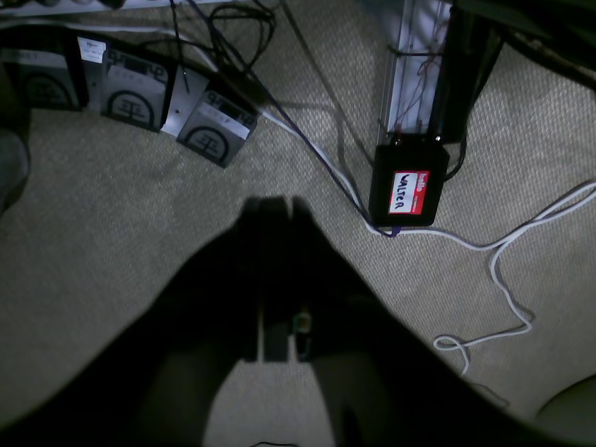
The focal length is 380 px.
Which is at less depth: the spot at 138,266 or the spot at 364,177?
the spot at 364,177

Tell me how far into the scene the name label @ 409,191 sits, measured from the camera.
60.0 centimetres

In this photo, does the spot at 110,137 lie less than 30 centimetres from the point the shot was taken from?
no

i need the depth for the spot at 102,0
40.4 centimetres

